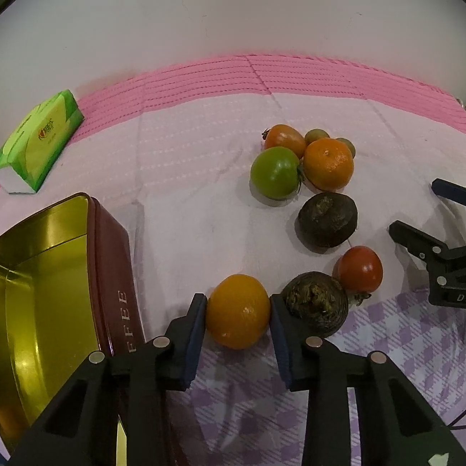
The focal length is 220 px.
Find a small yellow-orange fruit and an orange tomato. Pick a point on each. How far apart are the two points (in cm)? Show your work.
Small yellow-orange fruit: pixel (238, 310), depth ≈ 10.0 cm
Orange tomato: pixel (283, 138), depth ≈ 14.8 cm
Gap in the image plane ≈ 11.4 cm
Depth gap = 14.8 - 10.0 = 4.8 cm
Distance = √(gap in the image plane² + depth gap²) = √(11.4² + 4.8²) = 12.4 cm
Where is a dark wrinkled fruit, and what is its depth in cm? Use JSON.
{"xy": [315, 303], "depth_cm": 10.8}
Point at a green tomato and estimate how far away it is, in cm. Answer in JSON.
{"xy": [275, 172], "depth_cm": 13.4}
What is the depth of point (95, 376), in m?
0.052
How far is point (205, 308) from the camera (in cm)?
10.8
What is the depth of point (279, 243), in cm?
14.5
